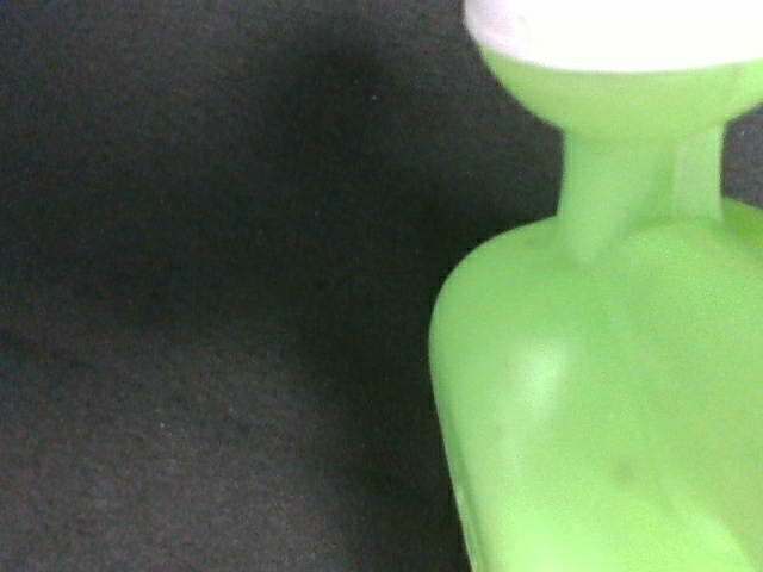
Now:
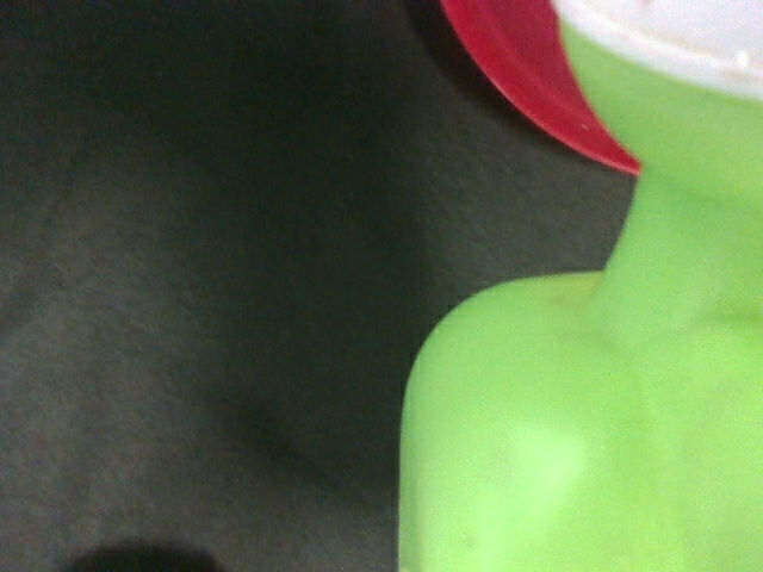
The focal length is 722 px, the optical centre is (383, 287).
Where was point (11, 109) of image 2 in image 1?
out of view
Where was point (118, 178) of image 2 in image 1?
out of view
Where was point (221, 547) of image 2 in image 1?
out of view
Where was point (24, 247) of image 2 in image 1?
out of view
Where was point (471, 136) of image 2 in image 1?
out of view
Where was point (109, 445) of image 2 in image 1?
out of view
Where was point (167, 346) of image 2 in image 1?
out of view
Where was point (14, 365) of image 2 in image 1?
out of view
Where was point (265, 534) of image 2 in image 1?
out of view
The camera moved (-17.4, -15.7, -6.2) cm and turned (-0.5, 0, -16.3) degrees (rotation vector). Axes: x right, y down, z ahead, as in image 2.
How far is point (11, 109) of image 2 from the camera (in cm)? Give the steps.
Same point in image 1: out of view, so can't triangulate
Depth ≈ 23.9 cm
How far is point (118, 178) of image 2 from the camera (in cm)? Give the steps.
Same point in image 1: out of view, so can't triangulate
Depth ≈ 23.8 cm
